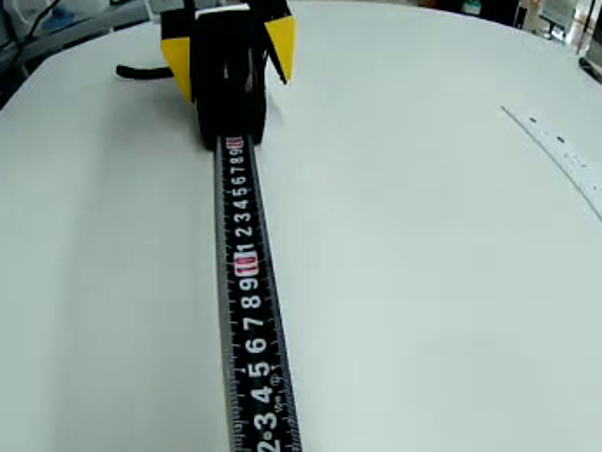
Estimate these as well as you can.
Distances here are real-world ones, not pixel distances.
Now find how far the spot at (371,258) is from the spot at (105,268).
138 millimeters
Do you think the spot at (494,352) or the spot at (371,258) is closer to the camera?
the spot at (494,352)
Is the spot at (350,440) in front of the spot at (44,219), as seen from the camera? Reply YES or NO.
YES
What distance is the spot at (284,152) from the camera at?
240 millimeters
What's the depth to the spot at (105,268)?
175 millimeters
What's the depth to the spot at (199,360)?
141 millimeters
